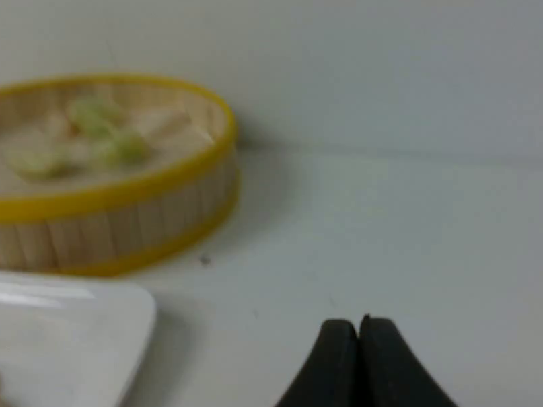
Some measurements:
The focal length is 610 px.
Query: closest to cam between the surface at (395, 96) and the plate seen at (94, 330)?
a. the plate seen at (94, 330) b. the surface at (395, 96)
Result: a
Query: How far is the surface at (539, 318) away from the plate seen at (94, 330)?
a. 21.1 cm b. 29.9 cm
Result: b
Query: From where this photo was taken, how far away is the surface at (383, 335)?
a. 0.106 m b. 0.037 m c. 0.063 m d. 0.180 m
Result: a
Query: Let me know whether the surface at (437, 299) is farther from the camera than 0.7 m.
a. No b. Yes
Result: a
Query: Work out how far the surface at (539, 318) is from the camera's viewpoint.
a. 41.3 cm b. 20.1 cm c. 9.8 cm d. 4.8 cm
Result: a
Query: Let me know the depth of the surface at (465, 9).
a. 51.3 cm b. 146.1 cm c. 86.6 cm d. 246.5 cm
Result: a
